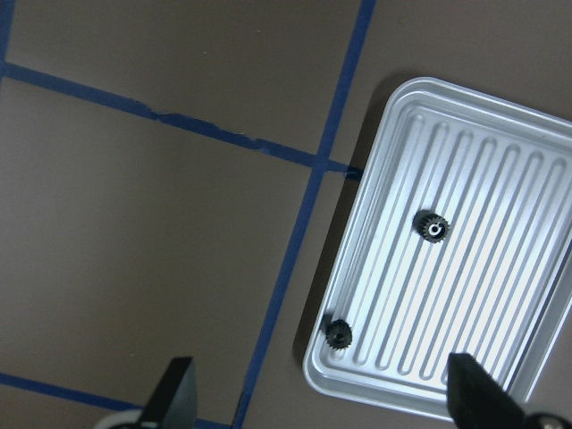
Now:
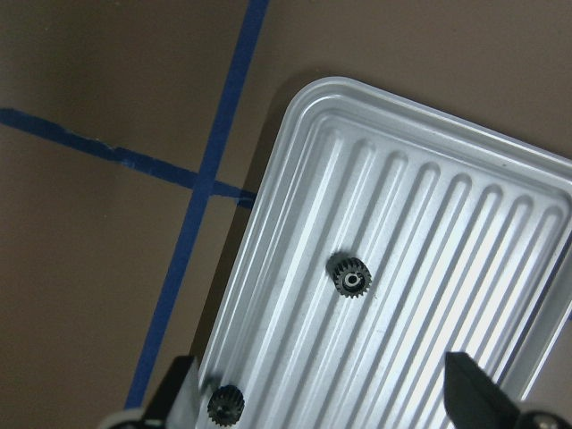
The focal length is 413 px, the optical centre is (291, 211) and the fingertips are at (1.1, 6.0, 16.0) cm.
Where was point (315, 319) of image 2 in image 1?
[405, 262]
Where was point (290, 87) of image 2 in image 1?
[385, 86]
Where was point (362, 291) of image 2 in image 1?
[443, 238]
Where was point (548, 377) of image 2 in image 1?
out of view
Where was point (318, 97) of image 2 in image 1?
[406, 93]
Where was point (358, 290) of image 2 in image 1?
[440, 236]
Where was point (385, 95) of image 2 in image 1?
[458, 88]
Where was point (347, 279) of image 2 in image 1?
[430, 229]
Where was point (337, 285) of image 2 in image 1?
[424, 234]
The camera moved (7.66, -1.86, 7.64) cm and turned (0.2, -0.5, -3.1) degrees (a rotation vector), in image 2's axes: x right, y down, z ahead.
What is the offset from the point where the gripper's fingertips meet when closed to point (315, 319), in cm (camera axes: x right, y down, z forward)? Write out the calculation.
Same point in image 1: (405, 262)
Lens distortion: small
With the camera's turn undone = (405, 262) rotated by (-0.2, 0.5, 3.1) degrees = (406, 270)
Parallax in x = 406 - 315 = 91 px
Pixels from centre = 406 - 291 = 115 px
Depth = (focal length * move right - pixels from centre * move ahead) / parallax = (413 * 7.66 - 115 * 7.64) / 91 = (3163.58 - 878.6) / 91 = 2284.98 / 91 = 25.1 cm
Right of the camera = (x - centre x) * depth / focal length = (315 - 291) * 25.1 / 413 = 1.5 cm
Down from the camera = (y - centre y) * depth / focal length = (319 - 211) * 25.1 / 413 = 6.6 cm
From the fingertips = (right, down, depth) - fingertips = (1.5, 6.6, 25.1) - (1.1, 6.0, 16.0) = (0.4, 0.6, 9.1) cm
Between the fingers? no
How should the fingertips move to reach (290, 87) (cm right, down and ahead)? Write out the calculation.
Same point in image 1: (385, 86)
Lens distortion: small
With the camera's turn undone = (385, 86) rotated by (-0.2, 0.5, 3.1) degrees = (395, 93)
Parallax in x = 395 - 290 = 105 px
Pixels from centre = 395 - 291 = 104 px
Depth = (focal length * move right - pixels from centre * move ahead) / parallax = (413 * 7.66 - 104 * 7.64) / 105 = (3163.58 - 794.56) / 105 = 2369.02 / 105 = 22.6 cm
Right of the camera = (x - centre x) * depth / focal length = (290 - 291) * 22.6 / 413 = -0.1 cm
Down from the camera = (y - centre y) * depth / focal length = (87 - 211) * 22.6 / 413 = -6.8 cm
From the fingertips = (right, down, depth) - fingertips = (-0.1, -6.8, 22.6) - (1.1, 6.0, 16.0) = (-1.2, -12.8, 6.6) cm
Between the fingers? no
